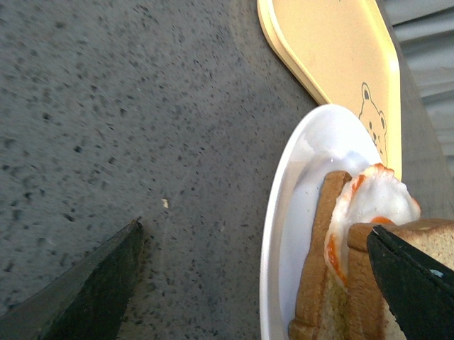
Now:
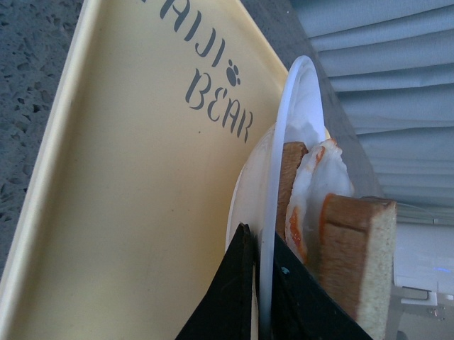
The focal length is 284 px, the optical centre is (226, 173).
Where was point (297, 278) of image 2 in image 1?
on the gripper
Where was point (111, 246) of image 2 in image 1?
out of view
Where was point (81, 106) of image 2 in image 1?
out of view
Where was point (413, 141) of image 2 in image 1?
out of view
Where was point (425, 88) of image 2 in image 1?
out of view
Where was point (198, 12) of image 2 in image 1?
out of view
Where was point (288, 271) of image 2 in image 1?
on the gripper
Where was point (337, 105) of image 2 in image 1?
[401, 55]
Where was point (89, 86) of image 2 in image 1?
out of view
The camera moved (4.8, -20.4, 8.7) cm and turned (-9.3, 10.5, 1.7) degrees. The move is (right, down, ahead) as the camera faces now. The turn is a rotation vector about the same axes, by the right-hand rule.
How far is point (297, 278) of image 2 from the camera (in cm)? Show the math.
Same point in image 1: it moves with the camera, so can't triangulate
Estimated depth ≈ 7.1 cm
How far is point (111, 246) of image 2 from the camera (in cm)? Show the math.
Same point in image 1: out of view, so can't triangulate
Estimated depth ≈ 10.6 cm
